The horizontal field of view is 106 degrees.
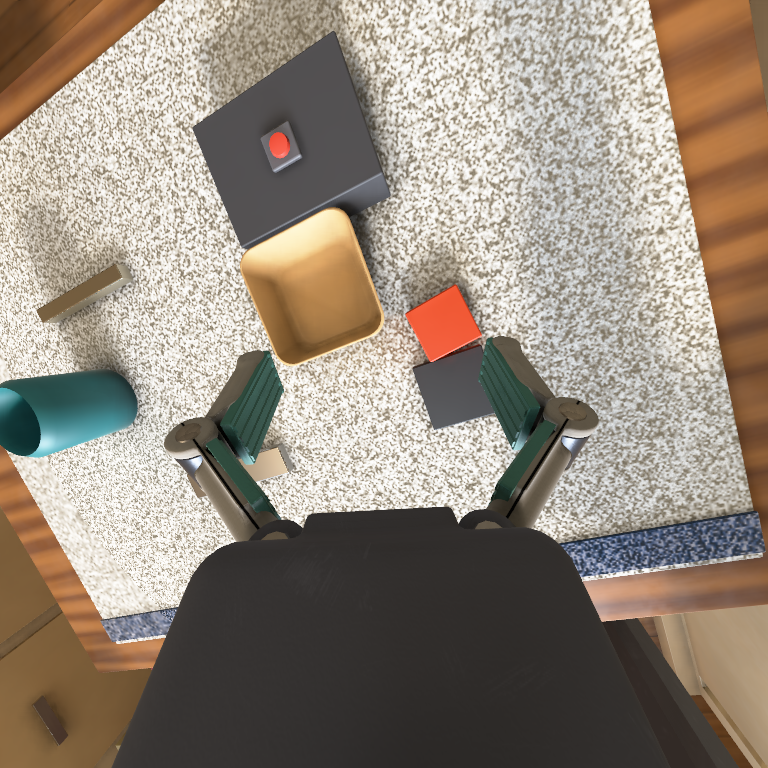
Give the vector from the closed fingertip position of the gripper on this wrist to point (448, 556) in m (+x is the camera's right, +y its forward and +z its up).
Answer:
(0.013, -0.086, -0.039)

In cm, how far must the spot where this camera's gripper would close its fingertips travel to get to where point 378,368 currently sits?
20.9

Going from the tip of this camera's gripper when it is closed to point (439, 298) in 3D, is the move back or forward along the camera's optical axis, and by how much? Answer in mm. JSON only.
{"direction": "forward", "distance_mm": 160}

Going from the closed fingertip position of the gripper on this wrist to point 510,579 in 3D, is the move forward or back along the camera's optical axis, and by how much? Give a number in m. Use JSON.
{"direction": "back", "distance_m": 0.089}

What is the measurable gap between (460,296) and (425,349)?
2.51 inches

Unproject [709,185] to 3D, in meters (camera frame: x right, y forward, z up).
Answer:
(0.297, 0.261, 0.181)

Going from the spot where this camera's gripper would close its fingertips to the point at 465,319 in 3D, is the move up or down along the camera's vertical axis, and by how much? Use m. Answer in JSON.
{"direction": "up", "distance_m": 0.057}

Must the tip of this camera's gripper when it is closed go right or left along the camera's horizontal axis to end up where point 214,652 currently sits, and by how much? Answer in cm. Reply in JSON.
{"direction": "left", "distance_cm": 2.2}

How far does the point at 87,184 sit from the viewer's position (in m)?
0.366

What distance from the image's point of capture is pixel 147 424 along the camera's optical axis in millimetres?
426

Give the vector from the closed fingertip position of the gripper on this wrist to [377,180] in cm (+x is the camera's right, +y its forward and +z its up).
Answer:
(-0.4, 13.1, 18.0)

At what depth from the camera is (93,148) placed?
35.5 centimetres

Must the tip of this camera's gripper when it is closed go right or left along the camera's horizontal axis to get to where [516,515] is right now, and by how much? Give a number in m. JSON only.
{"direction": "right", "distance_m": 0.037}

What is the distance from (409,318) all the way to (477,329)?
0.233ft

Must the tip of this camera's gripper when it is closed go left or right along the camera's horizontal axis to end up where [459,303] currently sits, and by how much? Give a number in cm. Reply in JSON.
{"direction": "right", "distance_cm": 7.9}

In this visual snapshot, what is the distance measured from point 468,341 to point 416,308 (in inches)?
2.54

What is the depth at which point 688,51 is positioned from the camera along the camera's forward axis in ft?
0.808

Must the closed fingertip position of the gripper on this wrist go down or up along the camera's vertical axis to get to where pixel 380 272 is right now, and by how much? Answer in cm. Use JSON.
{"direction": "up", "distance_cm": 11.6}

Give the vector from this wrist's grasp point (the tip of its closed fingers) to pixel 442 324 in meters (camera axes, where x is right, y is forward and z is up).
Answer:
(0.064, 0.164, 0.053)

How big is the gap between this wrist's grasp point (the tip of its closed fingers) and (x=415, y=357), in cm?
20.3
